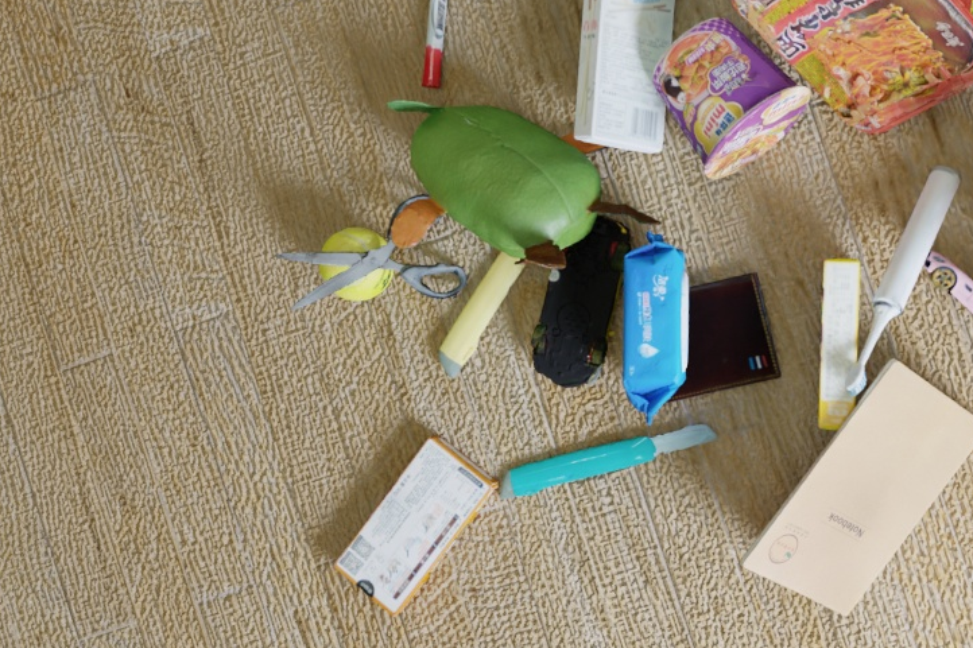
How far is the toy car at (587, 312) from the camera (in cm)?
108.8
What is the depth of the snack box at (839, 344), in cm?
103.7
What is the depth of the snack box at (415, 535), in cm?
112.1
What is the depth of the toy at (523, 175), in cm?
104.2
